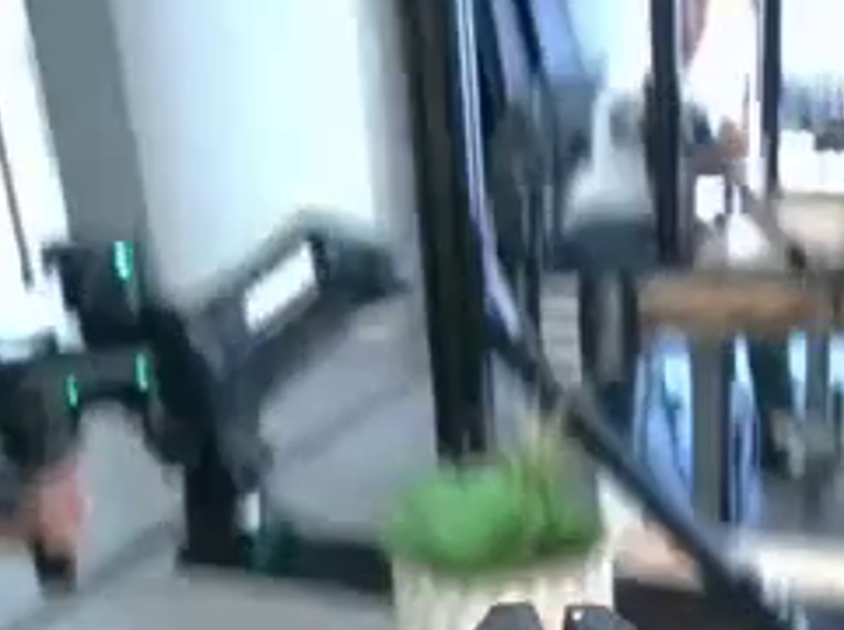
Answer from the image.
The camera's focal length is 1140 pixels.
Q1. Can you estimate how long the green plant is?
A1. I'd put the green plant at 12.8cm.

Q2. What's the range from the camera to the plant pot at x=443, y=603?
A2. 66.0cm, roughly.

